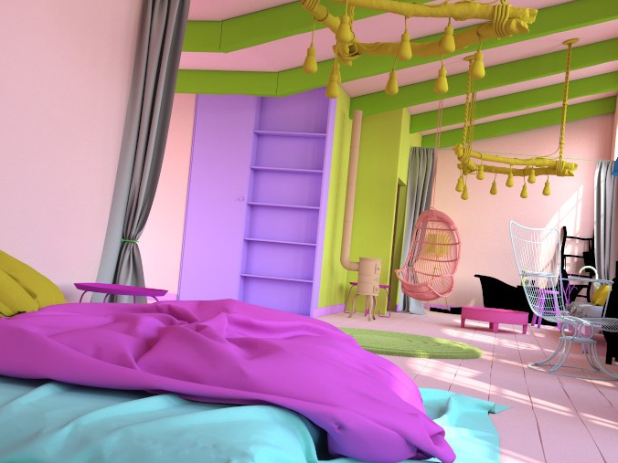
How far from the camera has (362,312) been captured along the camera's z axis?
12326 mm

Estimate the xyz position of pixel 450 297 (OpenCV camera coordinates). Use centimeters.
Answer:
(263, 123, 1526)

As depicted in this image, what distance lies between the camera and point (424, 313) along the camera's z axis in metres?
13.3

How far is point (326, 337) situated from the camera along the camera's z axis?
372cm

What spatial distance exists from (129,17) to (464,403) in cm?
363

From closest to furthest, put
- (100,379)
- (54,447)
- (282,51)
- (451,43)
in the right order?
(54,447) → (100,379) → (451,43) → (282,51)

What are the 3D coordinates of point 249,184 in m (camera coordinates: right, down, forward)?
(-0.79, -0.62, 10.59)

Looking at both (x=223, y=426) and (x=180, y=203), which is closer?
(x=223, y=426)

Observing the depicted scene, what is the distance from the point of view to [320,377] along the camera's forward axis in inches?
110

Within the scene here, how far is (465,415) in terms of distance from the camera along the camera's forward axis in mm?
4294

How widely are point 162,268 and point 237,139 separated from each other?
78.3 inches

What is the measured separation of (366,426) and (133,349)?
87 centimetres

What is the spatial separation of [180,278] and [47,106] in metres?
5.91

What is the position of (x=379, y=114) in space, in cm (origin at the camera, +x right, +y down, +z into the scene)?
(108, -178, 1243)

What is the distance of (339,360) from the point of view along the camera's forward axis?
331 cm

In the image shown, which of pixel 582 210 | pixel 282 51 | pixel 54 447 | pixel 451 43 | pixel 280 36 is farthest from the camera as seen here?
pixel 582 210

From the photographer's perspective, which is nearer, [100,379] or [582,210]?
[100,379]

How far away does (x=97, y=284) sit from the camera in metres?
5.33

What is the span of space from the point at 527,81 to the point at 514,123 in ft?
8.63

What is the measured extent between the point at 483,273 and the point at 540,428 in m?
11.2

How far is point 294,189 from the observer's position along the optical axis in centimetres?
1065

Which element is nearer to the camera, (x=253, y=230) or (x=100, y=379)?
(x=100, y=379)

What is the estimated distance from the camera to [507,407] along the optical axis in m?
4.67
